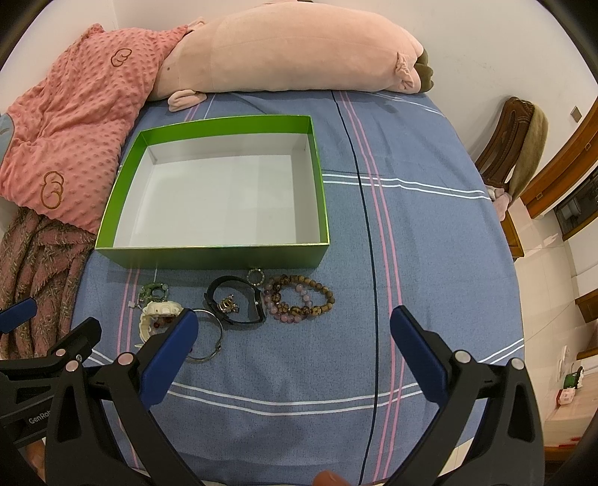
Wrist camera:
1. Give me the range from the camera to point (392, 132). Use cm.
Approximately 41.4 centimetres
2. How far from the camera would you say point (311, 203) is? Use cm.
Approximately 31.4 centimetres
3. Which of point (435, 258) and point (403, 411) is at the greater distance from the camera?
Point (435, 258)
